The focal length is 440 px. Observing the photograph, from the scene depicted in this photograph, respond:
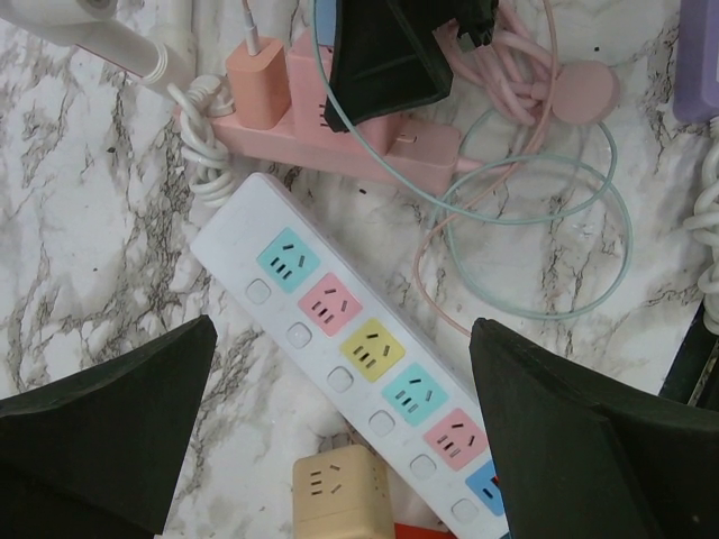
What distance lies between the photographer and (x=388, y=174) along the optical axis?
28.8 centimetres

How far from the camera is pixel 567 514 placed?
81 millimetres

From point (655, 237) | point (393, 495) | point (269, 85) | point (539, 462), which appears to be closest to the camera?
point (539, 462)

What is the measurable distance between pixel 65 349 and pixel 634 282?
46.6cm

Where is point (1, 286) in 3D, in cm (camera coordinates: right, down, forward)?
(-32.9, 1.1, 39.6)

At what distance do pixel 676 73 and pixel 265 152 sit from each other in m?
0.282

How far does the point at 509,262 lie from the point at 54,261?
385 millimetres

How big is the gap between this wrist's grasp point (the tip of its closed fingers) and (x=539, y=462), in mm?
74

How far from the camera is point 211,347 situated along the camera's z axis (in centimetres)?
14.5

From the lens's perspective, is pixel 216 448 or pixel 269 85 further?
pixel 216 448

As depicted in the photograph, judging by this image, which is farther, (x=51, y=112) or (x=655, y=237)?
(x=51, y=112)

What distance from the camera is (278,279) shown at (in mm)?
303

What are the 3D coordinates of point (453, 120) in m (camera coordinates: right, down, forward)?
(0.066, -0.112, 0.319)

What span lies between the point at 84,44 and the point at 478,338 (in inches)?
10.47

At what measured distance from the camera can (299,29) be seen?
334mm

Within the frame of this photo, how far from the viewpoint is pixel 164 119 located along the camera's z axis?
358mm

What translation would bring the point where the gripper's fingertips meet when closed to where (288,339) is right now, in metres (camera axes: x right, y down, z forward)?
(-0.046, 0.027, 0.160)

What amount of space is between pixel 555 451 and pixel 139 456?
8.9 cm

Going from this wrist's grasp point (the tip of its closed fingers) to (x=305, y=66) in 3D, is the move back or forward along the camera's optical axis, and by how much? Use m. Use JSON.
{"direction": "forward", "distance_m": 0.095}

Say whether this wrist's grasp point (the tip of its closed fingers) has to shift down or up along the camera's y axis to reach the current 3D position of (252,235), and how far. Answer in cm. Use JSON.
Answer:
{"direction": "up", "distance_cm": 4.6}

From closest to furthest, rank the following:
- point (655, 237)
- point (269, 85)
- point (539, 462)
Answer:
point (539, 462), point (269, 85), point (655, 237)

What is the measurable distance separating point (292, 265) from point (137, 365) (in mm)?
203

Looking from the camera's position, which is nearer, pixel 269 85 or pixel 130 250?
pixel 269 85

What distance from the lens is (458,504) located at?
303mm

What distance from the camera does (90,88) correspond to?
1.208ft

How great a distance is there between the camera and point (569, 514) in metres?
0.081

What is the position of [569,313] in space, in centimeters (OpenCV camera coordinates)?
(14.7, 2.8, 31.3)
